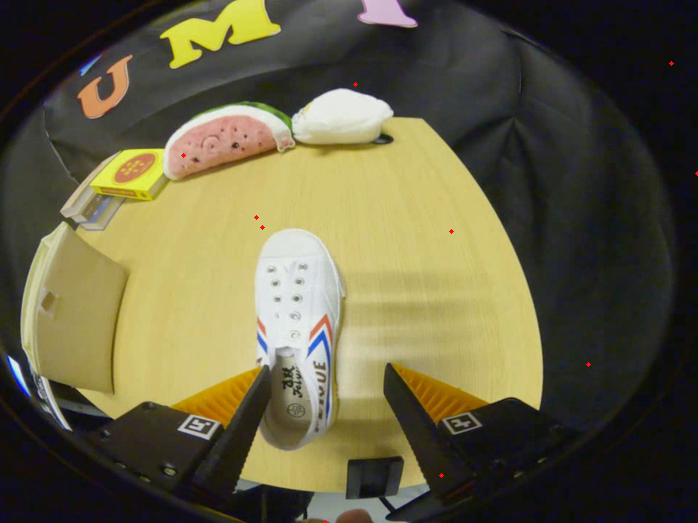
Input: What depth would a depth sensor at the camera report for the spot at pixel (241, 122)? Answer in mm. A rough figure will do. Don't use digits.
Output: three hundred forty-five millimetres
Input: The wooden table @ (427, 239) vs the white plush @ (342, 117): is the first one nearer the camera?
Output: yes
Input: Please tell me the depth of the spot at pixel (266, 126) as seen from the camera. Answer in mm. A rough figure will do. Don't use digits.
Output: three hundred sixty-eight millimetres
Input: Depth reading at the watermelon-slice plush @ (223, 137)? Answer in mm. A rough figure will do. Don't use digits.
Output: three hundred fifty-five millimetres
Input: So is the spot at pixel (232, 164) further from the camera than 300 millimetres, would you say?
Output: yes
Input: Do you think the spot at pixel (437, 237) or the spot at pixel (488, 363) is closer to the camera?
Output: the spot at pixel (488, 363)
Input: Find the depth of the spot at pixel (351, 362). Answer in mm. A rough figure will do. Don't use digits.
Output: two hundred sixteen millimetres
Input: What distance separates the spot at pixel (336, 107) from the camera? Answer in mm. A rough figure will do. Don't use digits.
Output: three hundred thirty-six millimetres
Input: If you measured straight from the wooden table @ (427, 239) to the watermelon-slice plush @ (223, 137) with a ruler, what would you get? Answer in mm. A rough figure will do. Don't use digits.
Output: four hundred thirty-six millimetres
